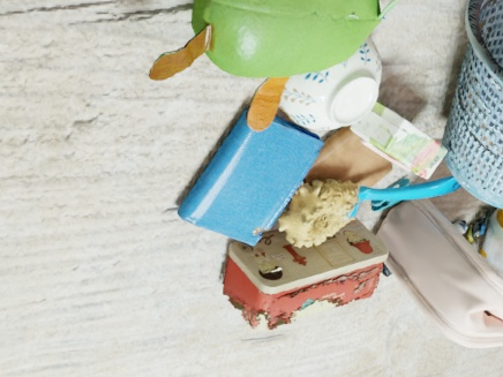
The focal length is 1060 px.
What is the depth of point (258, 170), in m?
1.027
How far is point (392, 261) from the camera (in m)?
1.339
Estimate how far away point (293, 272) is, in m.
1.118
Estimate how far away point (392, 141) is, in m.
1.091
